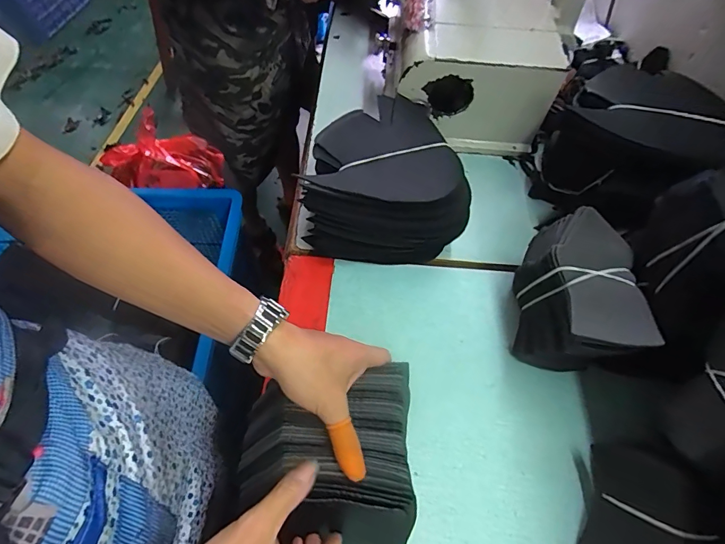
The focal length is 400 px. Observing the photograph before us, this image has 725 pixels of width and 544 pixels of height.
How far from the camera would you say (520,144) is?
63.9 centimetres

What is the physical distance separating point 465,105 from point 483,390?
0.397 m

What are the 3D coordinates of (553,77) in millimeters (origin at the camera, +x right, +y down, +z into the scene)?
(254, -260, 545)

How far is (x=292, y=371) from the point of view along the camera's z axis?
317 millimetres

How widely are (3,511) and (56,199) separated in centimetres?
19.1

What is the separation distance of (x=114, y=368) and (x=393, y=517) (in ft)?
0.944

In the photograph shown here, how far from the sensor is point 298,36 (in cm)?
85.4

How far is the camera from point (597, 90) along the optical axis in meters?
0.516

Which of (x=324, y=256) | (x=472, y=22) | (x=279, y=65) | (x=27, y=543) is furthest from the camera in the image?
(x=279, y=65)

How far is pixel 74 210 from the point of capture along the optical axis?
0.273 metres

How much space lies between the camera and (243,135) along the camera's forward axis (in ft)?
3.069

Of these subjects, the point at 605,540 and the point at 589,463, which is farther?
the point at 589,463

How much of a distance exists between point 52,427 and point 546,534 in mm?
410

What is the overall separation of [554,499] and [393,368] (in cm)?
19.5

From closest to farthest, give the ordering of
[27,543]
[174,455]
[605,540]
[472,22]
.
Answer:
[27,543]
[605,540]
[174,455]
[472,22]

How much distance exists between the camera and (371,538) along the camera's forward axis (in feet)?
1.196

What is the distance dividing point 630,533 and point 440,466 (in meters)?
0.155

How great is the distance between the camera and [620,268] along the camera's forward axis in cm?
40.2

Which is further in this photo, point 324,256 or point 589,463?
point 324,256

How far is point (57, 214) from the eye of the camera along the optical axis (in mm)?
270

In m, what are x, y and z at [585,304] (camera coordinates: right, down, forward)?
(0.203, 0.029, 0.378)

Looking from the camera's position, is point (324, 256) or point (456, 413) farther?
point (324, 256)

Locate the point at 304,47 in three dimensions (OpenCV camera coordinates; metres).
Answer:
(-0.133, -0.517, 0.916)
